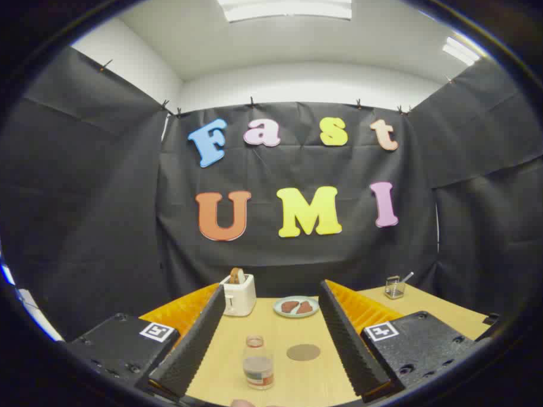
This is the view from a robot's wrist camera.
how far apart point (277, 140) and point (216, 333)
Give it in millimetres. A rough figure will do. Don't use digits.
One thousand one hundred thirty-nine millimetres.
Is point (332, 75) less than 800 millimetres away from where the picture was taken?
No.
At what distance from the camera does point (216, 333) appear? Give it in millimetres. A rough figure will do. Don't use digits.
Four hundred ninety-seven millimetres.
